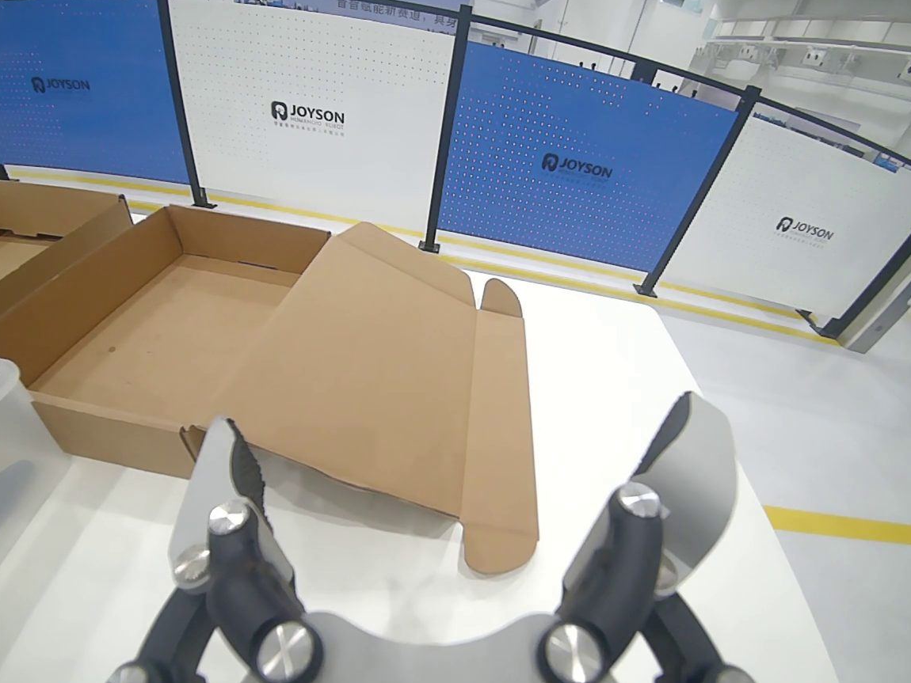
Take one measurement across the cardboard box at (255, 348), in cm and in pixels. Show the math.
Physical span ≈ 48.4 cm
Edge pixels: (42, 286), (530, 428)
Span in the image = √((530 - 42)² + (428 - 286)²) = 508 px
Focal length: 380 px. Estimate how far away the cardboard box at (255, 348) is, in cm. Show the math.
Depth = focal length · physical span / span in the image = 380 · 48.4 / 508 = 36.2 cm
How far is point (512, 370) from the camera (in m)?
0.436
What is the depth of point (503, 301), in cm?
51.0
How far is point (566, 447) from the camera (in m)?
0.376
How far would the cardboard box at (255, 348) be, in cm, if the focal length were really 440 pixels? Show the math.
Depth = focal length · physical span / span in the image = 440 · 48.4 / 508 = 41.9 cm
